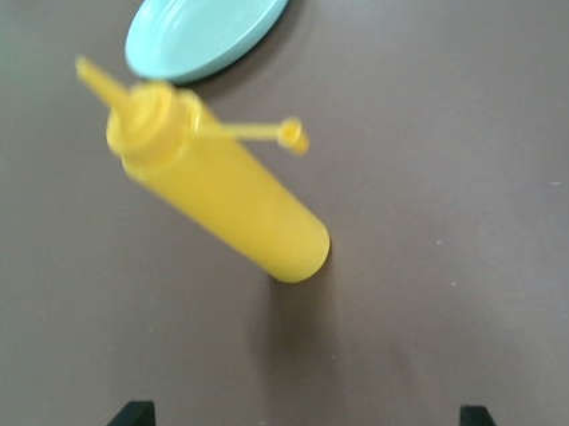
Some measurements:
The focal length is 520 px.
you're the gripper. is the yellow squeeze bottle at (220, 185) less than 0.2 meters from your fingertips?
yes
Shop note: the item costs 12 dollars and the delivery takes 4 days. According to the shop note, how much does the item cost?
The item costs 12 dollars.
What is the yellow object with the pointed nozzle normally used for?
It is normally used for squeezing out sauces such as mustard.
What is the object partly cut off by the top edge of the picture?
It is a light blue plate or shallow dish.
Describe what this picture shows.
A yellow squeeze bottle with a tethered cap stands on a brownish-grey surface near a light blue dish, with two dark gripper tips at the bottom edge.
